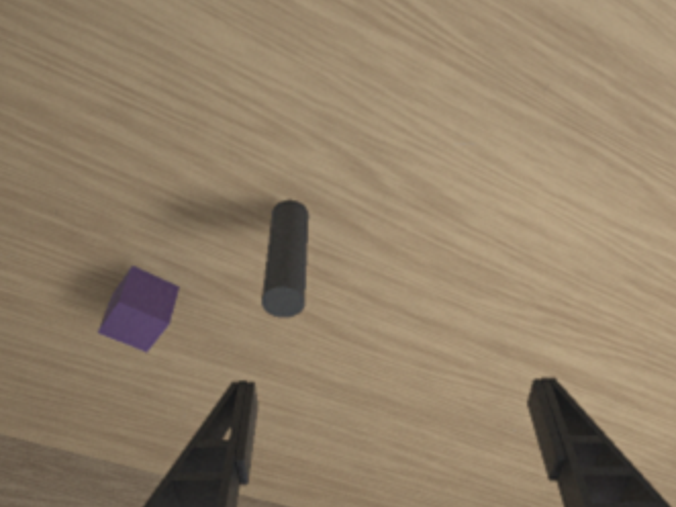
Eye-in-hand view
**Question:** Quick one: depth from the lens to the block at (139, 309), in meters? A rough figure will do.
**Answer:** roughly 0.34 meters

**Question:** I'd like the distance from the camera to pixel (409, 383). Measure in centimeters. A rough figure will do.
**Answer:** roughly 43 centimeters

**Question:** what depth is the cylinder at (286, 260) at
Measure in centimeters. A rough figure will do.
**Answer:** roughly 29 centimeters

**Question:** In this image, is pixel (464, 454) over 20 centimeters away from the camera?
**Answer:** yes

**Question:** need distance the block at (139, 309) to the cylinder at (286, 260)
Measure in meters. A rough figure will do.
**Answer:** roughly 0.10 meters

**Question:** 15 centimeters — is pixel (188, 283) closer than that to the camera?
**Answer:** no

